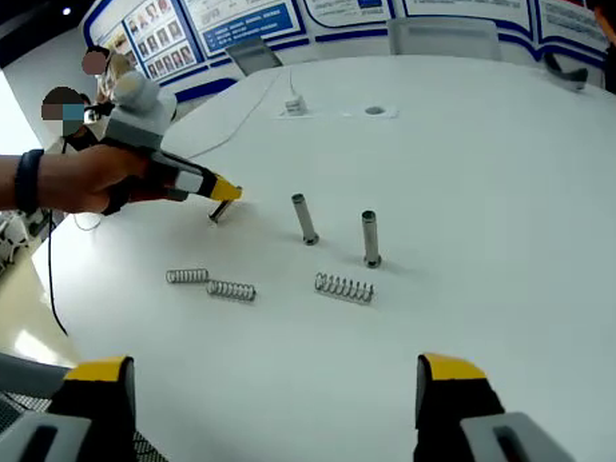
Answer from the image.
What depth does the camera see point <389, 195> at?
315 millimetres

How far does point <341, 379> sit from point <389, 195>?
210 millimetres

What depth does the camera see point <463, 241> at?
245 millimetres

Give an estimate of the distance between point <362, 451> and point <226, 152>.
518 millimetres

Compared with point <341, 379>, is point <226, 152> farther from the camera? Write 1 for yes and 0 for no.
1

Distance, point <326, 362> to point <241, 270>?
136 millimetres

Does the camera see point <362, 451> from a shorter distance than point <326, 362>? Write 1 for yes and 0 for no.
1

